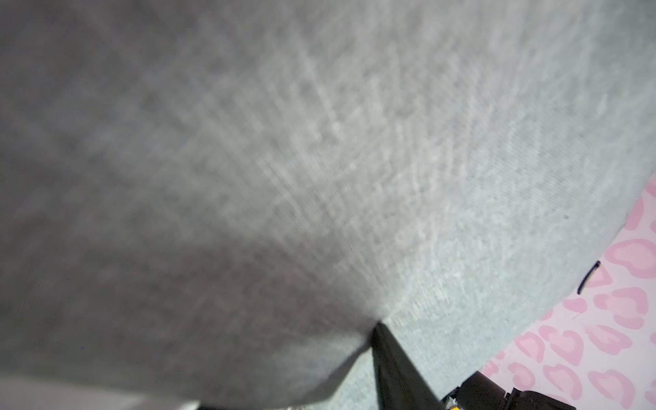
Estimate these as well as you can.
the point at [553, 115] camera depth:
60 mm
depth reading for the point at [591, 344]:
513 mm
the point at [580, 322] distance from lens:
525 mm
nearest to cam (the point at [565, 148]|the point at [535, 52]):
the point at [535, 52]
